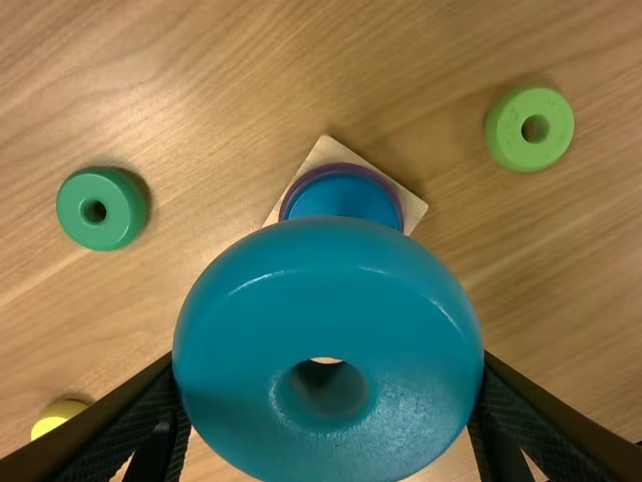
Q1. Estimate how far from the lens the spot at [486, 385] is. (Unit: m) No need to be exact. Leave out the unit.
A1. 0.07

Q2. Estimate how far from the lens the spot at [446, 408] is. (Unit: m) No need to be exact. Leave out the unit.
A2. 0.07

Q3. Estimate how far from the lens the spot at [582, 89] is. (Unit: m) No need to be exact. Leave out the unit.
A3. 0.26

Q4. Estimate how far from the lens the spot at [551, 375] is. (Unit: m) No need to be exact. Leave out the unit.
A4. 0.30

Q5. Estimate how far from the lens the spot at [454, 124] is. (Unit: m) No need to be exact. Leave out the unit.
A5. 0.26

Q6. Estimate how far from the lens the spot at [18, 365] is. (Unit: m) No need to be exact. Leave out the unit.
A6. 0.31

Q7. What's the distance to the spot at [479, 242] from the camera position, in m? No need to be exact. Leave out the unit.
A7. 0.28

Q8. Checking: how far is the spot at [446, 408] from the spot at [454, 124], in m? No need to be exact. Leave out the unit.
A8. 0.23

